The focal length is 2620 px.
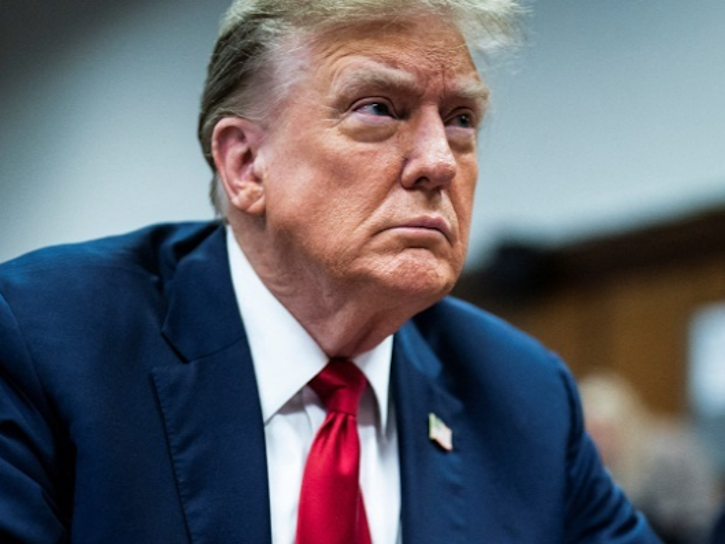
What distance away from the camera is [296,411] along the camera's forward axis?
4.14 meters

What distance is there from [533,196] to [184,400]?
13587mm

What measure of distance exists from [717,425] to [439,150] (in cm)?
1153

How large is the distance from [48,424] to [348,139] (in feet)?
2.10

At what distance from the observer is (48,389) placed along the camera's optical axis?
3.68 meters

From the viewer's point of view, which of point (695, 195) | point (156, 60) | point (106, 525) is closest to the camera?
point (106, 525)

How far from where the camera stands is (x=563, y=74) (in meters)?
16.9

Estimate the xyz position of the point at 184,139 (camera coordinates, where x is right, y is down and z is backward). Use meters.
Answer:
(-1.29, -0.96, -19.00)

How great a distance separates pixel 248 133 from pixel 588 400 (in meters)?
8.37

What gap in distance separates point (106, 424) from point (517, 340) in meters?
1.23

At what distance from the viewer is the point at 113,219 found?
19232mm

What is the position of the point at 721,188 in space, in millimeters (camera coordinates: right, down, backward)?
(2101, -489, -15382)

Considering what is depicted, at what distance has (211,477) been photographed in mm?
3773

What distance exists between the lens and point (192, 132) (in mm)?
18739

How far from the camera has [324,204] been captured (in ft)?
12.9

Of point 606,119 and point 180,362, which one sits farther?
point 606,119

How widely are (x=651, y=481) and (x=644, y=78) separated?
16.1 feet

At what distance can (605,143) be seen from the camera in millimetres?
16563

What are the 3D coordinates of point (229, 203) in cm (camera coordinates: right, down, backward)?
(-22, -11, -438)

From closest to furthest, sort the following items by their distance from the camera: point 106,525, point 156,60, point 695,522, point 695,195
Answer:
point 106,525, point 695,522, point 695,195, point 156,60

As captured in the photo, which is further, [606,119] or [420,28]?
[606,119]

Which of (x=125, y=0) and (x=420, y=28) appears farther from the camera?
(x=125, y=0)

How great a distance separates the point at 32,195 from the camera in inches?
814
